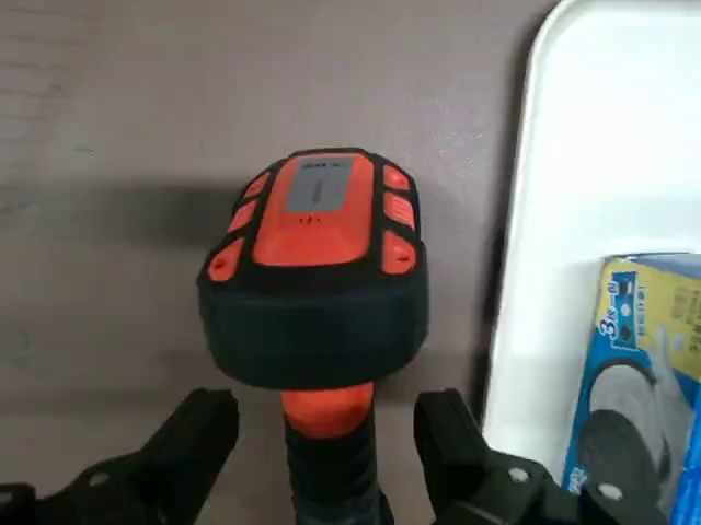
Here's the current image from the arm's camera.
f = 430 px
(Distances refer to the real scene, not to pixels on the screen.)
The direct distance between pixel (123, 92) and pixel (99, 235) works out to 6.6 cm.
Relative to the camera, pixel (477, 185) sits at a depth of 18.7 cm.
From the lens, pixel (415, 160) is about 18.6 cm away.
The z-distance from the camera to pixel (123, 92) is 18.6 cm.
